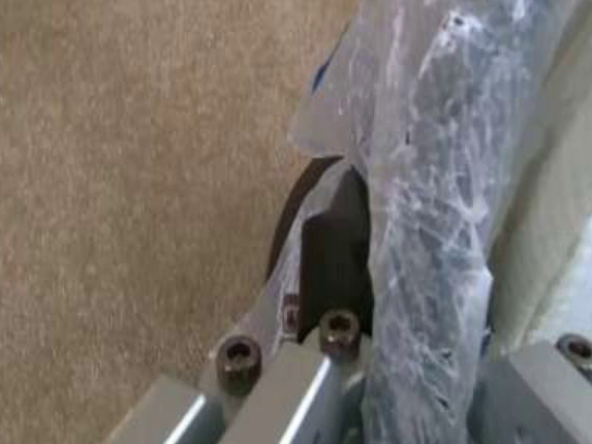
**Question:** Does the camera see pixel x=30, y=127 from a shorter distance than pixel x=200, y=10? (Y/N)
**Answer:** Y.

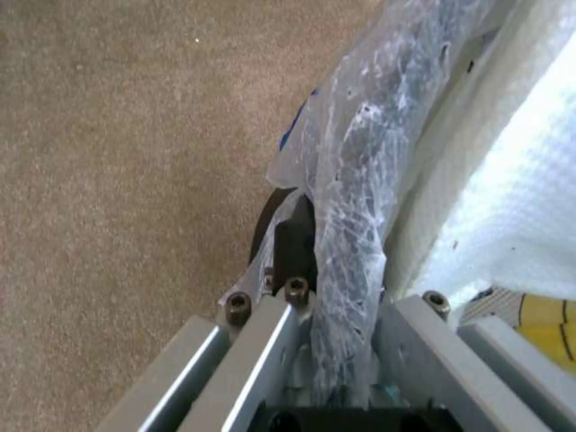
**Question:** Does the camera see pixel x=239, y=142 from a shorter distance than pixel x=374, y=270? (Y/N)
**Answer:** N.

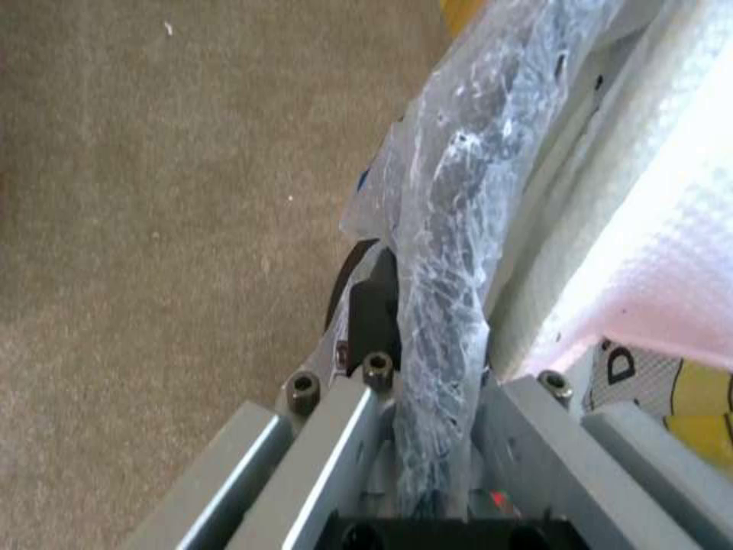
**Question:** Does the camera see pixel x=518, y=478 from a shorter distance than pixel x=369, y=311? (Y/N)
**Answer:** Y.

